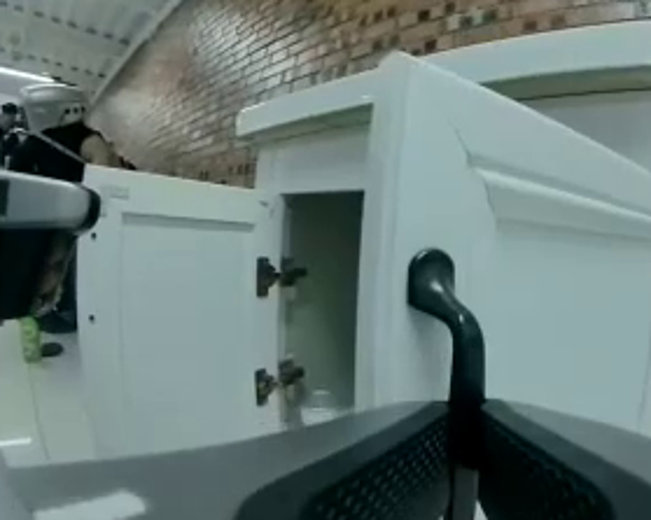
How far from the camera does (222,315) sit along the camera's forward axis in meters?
0.555

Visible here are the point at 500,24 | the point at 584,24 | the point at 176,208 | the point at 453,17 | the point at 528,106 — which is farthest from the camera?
the point at 453,17

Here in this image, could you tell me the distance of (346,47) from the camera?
117.3cm

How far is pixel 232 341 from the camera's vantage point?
566 mm

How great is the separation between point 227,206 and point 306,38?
1.155 meters

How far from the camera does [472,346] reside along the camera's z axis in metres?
0.097

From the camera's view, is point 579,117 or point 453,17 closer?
point 579,117

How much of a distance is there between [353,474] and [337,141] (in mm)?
474

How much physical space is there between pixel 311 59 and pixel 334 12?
0.206m

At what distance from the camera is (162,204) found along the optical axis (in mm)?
481

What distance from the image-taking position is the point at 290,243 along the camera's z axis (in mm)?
632

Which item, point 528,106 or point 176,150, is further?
point 176,150

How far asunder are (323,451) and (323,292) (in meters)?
0.614

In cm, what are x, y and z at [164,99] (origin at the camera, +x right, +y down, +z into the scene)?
(-130.2, -118.1, 268.3)

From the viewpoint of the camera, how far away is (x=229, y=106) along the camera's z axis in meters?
1.807

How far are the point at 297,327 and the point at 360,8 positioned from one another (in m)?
1.136

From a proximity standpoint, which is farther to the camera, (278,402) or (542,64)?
(278,402)

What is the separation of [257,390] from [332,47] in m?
1.186

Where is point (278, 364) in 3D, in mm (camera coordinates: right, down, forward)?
(-84, 177, 626)

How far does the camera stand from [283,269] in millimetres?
620

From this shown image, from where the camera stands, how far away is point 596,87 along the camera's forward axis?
230 millimetres

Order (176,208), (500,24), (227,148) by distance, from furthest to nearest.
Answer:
(227,148), (500,24), (176,208)

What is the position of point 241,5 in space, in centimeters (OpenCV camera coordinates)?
(-58.5, -142.5, 186.2)
